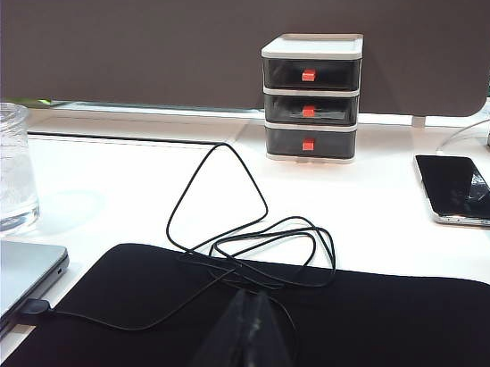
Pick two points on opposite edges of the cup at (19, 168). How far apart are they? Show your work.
True size ≈ 13.1 cm
Edges: (19, 105), (19, 228)
Apparent size = 228 - 105 = 123 px
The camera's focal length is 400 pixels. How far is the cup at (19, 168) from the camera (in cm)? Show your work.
Distance = focal length × true size / apparent size = 400 × 13.1 / 123 = 42.6 cm
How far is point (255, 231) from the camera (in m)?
0.432
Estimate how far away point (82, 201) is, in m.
0.493
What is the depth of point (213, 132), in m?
0.704
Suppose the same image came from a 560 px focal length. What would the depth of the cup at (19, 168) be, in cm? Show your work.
Distance = focal length × true size / apparent size = 560 × 13.1 / 123 = 59.6 cm
